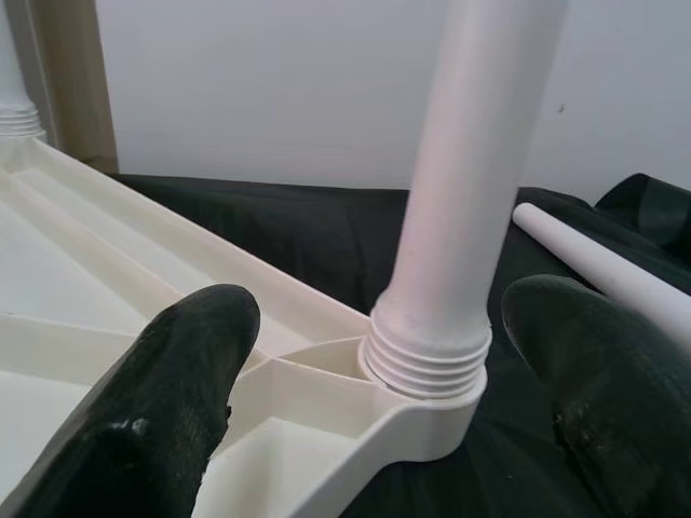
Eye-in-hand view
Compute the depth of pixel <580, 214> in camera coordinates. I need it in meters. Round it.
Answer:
~0.47 m.
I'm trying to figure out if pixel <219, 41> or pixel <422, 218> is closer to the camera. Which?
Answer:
Pixel <422, 218>.
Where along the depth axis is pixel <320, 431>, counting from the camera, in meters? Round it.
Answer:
~0.18 m.
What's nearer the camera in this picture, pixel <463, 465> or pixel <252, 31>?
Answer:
Pixel <463, 465>.
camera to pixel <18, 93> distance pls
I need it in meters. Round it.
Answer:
~0.44 m.
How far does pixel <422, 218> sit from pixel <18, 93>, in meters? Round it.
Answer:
~0.48 m.
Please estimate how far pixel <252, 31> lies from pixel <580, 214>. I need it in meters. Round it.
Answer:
~0.40 m.
